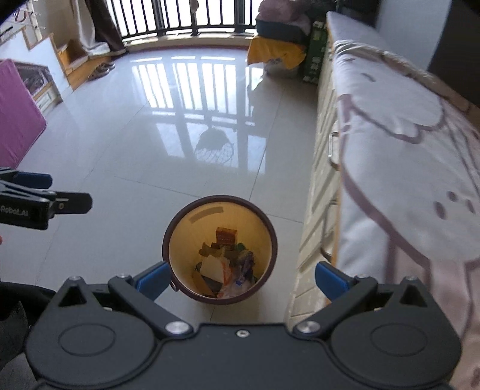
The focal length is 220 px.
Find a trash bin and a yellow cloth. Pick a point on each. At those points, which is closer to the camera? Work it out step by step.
Trash bin: pixel (194, 226), depth ≈ 55.5 cm
Yellow cloth: pixel (264, 49), depth ≈ 108.2 cm
Depths: 55.5 < 108.2
Answer: trash bin
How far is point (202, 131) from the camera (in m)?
1.00
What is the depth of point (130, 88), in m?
1.29
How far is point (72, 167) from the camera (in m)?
0.92
